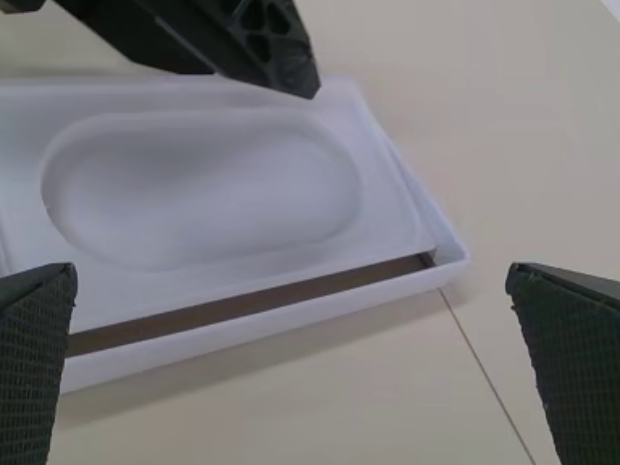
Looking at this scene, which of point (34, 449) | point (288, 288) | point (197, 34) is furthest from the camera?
point (288, 288)

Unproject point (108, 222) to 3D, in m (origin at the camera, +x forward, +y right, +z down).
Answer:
(0.210, -0.068, -0.004)

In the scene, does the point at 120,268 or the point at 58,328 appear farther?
the point at 120,268

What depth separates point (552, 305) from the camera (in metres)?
0.092

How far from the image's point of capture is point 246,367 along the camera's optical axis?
200mm

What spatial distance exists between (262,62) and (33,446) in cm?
13.6

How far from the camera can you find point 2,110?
212 mm

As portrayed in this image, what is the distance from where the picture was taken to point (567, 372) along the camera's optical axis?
0.288 ft

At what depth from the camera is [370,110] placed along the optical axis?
0.319 meters

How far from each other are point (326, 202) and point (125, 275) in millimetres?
96

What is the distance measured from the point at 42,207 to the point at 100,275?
3.2 cm

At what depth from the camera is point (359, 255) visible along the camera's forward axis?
9.89 inches

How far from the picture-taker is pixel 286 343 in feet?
0.697

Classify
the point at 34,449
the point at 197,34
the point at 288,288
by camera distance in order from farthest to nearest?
the point at 288,288, the point at 197,34, the point at 34,449

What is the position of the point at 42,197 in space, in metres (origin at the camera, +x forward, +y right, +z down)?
(0.204, -0.089, -0.012)

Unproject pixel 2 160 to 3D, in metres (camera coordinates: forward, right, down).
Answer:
(0.204, -0.103, -0.024)

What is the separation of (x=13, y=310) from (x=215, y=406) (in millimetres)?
123

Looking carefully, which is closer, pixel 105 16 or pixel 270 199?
pixel 105 16

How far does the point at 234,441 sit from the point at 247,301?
4.9cm

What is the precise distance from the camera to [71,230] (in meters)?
0.202

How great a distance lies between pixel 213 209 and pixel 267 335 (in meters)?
0.053

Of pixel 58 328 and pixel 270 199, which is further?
pixel 270 199

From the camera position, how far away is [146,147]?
0.238 metres
